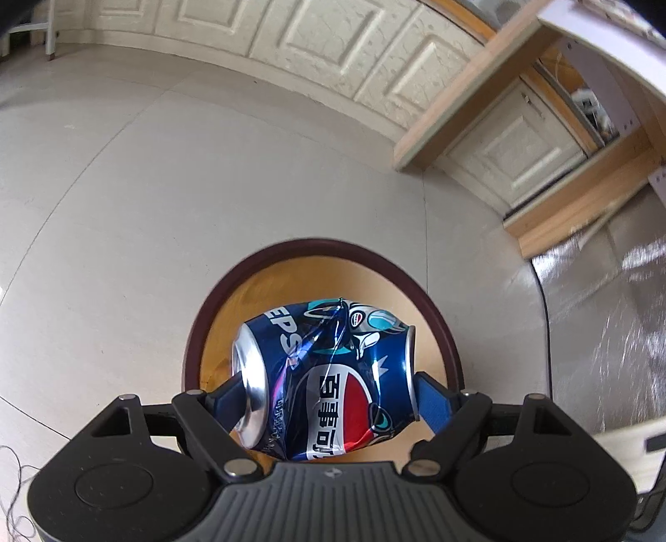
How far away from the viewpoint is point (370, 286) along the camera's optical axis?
11.93 inches

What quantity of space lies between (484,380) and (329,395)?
0.66 metres

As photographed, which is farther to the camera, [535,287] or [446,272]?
[535,287]

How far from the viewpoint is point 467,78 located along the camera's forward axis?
560mm

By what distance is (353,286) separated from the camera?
0.31 metres

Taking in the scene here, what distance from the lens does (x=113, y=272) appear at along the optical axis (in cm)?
39.6

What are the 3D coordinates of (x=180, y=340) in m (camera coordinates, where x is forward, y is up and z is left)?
(0.411, -0.052, 0.221)

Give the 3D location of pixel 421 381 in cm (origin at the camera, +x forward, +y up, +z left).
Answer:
(12.6, -3.3, -3.8)

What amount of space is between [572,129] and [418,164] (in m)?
0.54

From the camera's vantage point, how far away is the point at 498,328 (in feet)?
2.50

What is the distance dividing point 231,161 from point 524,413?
655mm

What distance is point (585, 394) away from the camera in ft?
2.17

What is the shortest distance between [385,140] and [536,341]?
80.1 cm

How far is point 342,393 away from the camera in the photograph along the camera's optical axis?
12.7 centimetres

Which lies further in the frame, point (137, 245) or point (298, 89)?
point (298, 89)

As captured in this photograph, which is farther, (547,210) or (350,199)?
(547,210)

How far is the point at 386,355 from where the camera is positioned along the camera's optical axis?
133 millimetres
